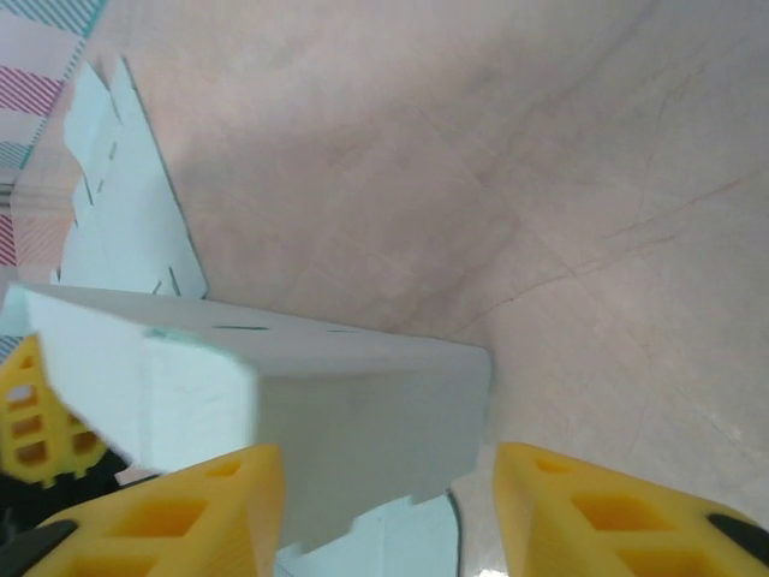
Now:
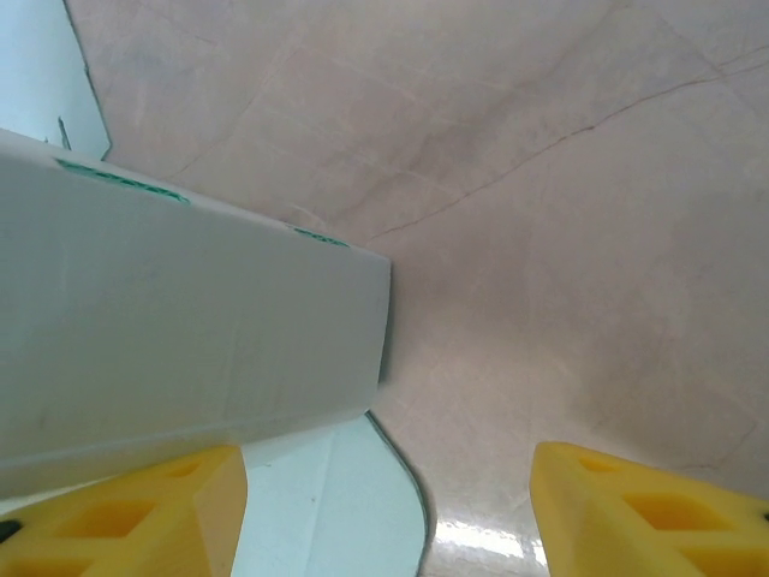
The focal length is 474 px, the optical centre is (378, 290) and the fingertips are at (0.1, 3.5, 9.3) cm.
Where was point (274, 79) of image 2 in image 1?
[321, 254]
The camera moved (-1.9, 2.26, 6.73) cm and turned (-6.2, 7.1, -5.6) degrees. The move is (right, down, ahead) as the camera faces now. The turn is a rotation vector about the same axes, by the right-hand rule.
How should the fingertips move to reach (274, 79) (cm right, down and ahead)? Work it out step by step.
Match in image 1: (321, 254)
Lens distortion: small
Without the rotation = (321, 254) rotated by (6.2, -7.1, 5.6) degrees = (265, 192)
Parallax in y = 192 - 79 = 113 px
Pixels from centre = 192 - 290 = -98 px
Depth = (focal length * move down - pixels from centre * move ahead) / parallax = (474 * 2.26 - (-98) * 6.73) / 113 = (1071.24 - (-659.54)) / 113 = 1730.78 / 113 = 15.3 cm
Right of the camera = (x - centre x) * depth / focal length = (274 - 378) * 15.3 / 474 = -3.4 cm
Down from the camera = (y - centre y) * depth / focal length = (79 - 290) * 15.3 / 474 = -6.8 cm
Offset = (right, down, depth) - fingertips = (-3.4, -6.8, 15.3) - (0.1, 3.5, 9.3) = (-3.5, -10.3, 6.0) cm
Between the fingers? no
